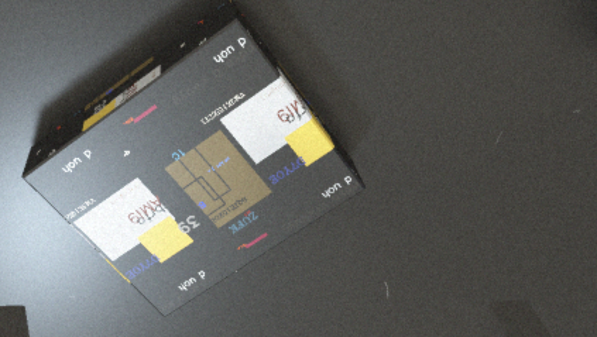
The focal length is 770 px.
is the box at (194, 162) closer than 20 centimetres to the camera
no
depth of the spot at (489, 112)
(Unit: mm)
295 millimetres
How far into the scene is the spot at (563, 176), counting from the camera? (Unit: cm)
31.4 centimetres
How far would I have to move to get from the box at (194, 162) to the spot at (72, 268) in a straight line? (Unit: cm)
7.9 centimetres
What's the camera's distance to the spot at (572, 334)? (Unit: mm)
356 millimetres
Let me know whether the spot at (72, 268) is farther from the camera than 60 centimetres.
no
